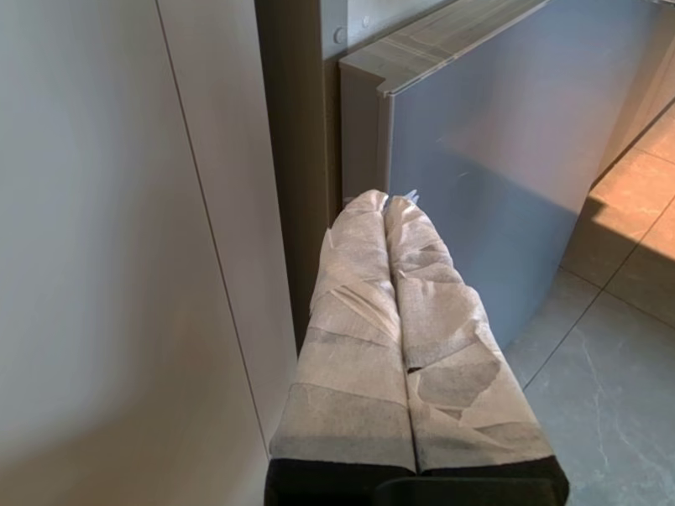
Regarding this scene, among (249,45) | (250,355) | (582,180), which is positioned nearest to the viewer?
(249,45)

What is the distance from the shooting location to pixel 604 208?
1500 mm

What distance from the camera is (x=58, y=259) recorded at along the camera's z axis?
0.323 meters

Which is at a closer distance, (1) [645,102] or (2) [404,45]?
(2) [404,45]

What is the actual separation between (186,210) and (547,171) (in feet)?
1.687

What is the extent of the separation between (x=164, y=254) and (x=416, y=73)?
0.217 metres

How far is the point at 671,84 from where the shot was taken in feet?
5.247

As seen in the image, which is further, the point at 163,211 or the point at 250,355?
the point at 250,355

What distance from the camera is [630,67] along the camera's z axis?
2.579 feet

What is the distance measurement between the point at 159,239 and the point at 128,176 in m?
0.060

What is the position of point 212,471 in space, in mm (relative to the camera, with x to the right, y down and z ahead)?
(-138, 240, 607)

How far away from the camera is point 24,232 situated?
0.299m

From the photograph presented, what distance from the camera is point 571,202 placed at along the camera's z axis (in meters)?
0.930

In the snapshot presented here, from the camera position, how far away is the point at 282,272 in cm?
52.5

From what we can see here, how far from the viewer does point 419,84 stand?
0.370m

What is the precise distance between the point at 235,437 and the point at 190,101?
403mm

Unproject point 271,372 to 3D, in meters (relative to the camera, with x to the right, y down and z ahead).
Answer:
(-0.073, 0.130, 0.605)

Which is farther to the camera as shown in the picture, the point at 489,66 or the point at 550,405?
the point at 550,405

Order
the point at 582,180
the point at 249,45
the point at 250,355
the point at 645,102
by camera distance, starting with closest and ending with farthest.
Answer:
the point at 249,45
the point at 250,355
the point at 582,180
the point at 645,102

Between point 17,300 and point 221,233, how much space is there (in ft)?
0.499

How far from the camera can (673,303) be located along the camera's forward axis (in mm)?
1272

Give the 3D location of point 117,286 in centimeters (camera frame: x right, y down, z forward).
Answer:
(-14.9, 2.2, 37.1)

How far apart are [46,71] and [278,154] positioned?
0.212 metres
